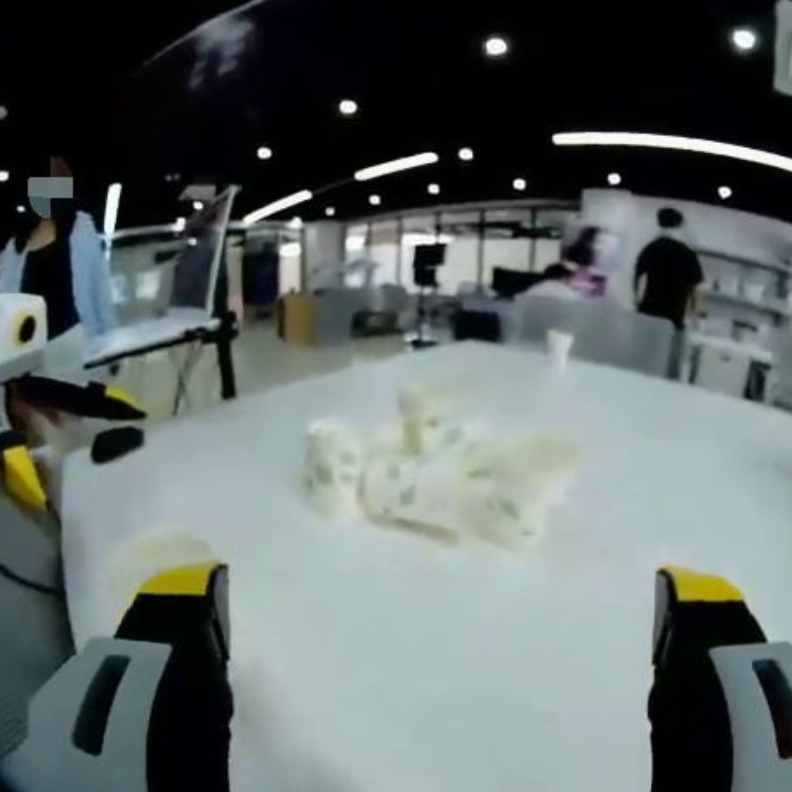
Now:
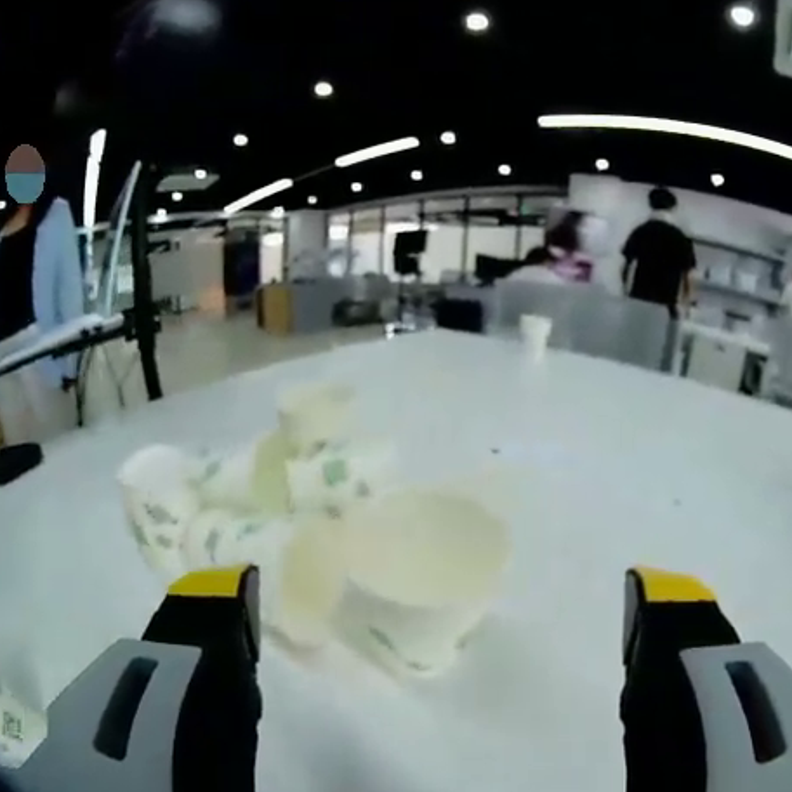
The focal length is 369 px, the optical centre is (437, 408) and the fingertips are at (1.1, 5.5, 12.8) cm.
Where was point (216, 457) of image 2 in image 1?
[366, 428]
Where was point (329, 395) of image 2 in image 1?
[436, 388]
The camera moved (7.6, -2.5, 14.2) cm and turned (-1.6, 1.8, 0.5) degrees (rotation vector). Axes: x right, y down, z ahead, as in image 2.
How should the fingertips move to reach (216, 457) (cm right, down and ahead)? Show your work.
Match in image 1: (366, 428)
Lens distortion: too large to triangulate
Estimated depth: about 23.4 cm
Right of the camera: about -16.3 cm
Down from the camera: about 3.6 cm
From the fingertips = (right, down, depth) - fingertips = (-16.3, 3.6, 23.4) - (1.1, 5.5, 12.8) = (-17.4, -1.9, 10.6) cm
Between the fingers? no
